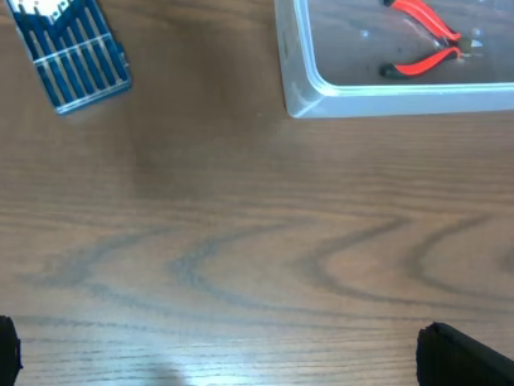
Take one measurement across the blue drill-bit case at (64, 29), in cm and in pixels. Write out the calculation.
True span ~ 7.1 cm
Opposite edges: (25, 47), (101, 13)
Span in the image = sqrt((101 - 25)**2 + (47 - 13)**2) = 83 px
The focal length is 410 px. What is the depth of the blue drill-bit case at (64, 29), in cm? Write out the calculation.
Distance = focal length * true span / span in the image = 410 * 7.1 / 83 = 35.1 cm
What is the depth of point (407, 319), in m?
0.36
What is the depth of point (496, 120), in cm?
39.9
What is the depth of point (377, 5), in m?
0.39
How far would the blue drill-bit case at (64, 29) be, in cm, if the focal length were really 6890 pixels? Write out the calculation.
Distance = focal length * true span / span in the image = 6890 * 7.1 / 83 = 589.4 cm
